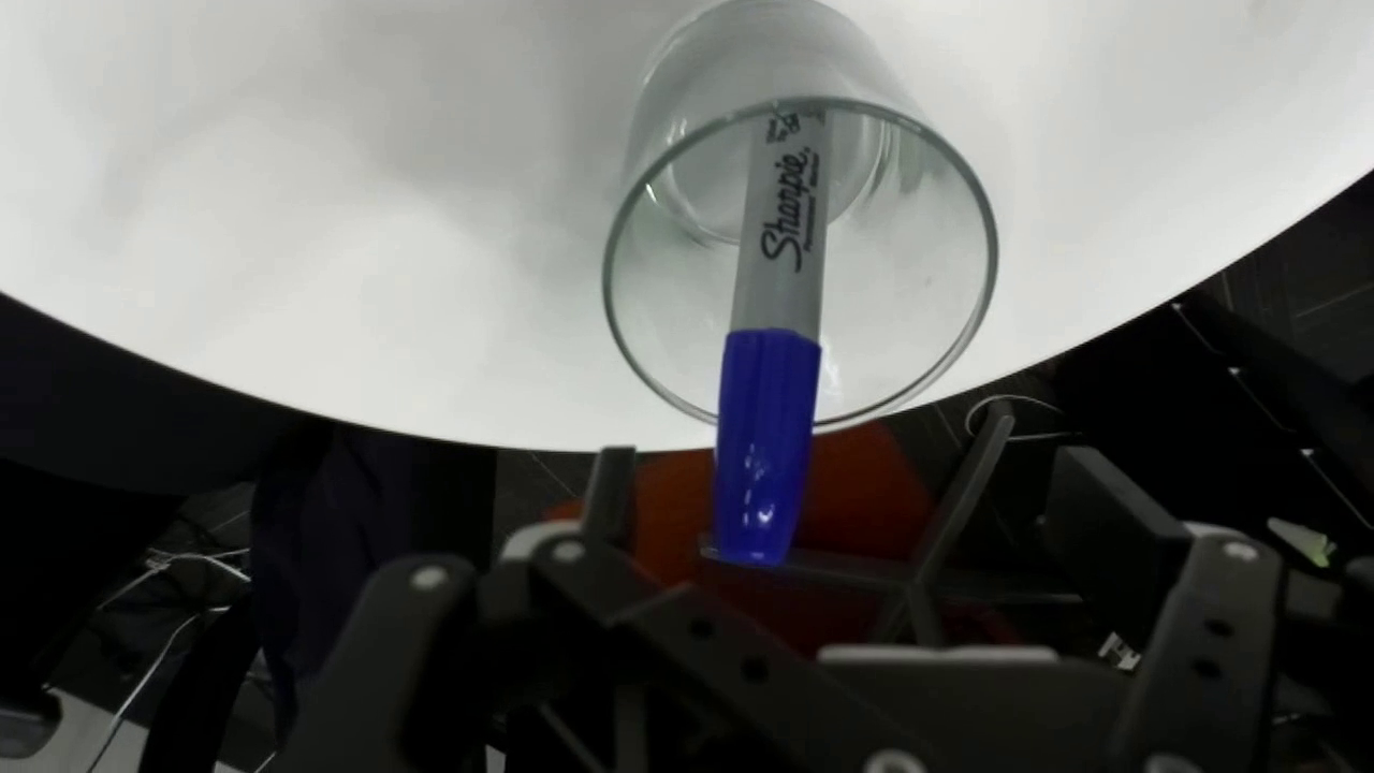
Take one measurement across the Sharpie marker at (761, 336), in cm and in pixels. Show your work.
True size ≈ 2.1 cm
Edge pixels: (727, 332), (819, 343)
Size in pixels = sqrt((819 - 727)^2 + (343 - 332)^2) = 93 px
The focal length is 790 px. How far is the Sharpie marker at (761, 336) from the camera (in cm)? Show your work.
Distance from the camera = focal length * true size / size in pixels = 790 * 2.1 / 93 = 17.8 cm
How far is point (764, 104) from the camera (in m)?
0.140
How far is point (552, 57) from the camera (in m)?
0.222
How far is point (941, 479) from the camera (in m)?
1.353
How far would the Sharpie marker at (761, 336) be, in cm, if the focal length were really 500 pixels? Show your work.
Distance from the camera = focal length * true size / size in pixels = 500 * 2.1 / 93 = 11.3 cm
